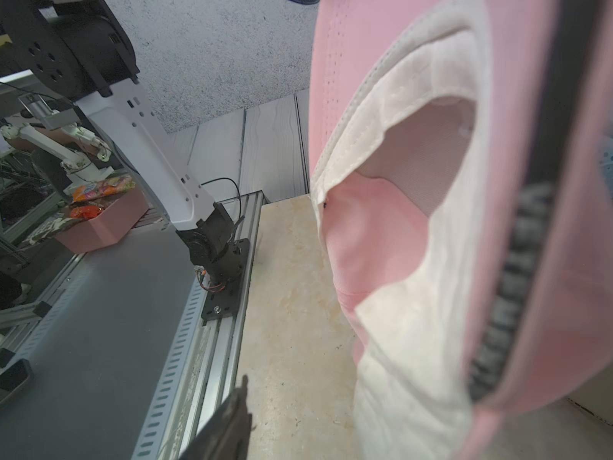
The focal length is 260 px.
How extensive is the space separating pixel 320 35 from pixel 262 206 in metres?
0.576

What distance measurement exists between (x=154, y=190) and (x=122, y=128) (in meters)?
0.090

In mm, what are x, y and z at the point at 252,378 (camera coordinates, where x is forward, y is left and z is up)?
(375, 80, -206)

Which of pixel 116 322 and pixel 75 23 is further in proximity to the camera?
pixel 116 322

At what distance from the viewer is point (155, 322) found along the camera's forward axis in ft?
1.665

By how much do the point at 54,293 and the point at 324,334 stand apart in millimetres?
738

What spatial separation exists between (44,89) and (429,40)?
1.290 feet

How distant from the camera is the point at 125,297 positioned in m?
0.591

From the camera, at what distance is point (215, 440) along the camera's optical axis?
0.064 m

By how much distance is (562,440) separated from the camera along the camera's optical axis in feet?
0.772

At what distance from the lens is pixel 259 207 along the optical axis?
700 mm

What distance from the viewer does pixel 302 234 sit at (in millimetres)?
579

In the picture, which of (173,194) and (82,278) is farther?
(82,278)

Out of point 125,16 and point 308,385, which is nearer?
point 308,385

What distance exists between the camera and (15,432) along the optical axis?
42.0cm

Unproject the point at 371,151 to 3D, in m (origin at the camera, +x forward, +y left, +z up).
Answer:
(0.134, -0.034, 0.037)

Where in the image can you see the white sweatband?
(412, 339)

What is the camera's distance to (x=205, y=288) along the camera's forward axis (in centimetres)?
49.7
